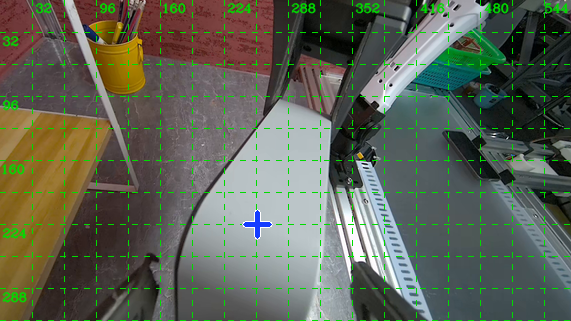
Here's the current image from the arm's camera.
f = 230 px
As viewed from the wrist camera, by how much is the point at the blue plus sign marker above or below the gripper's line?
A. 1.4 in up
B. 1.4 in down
A.
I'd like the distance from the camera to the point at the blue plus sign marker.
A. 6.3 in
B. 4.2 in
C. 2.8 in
C.
